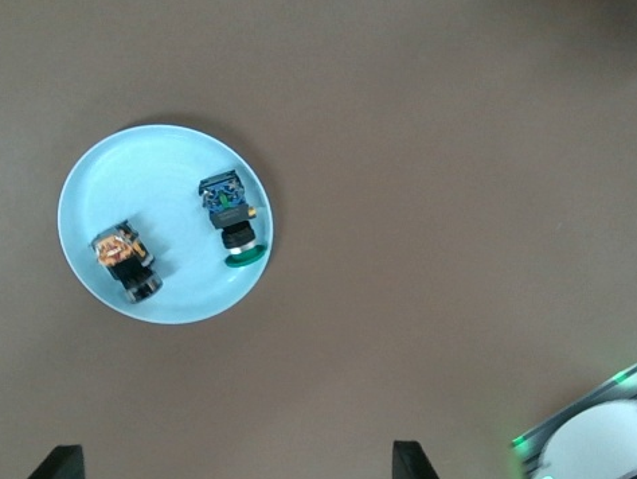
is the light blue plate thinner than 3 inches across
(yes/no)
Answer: no
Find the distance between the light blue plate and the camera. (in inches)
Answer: 17.6
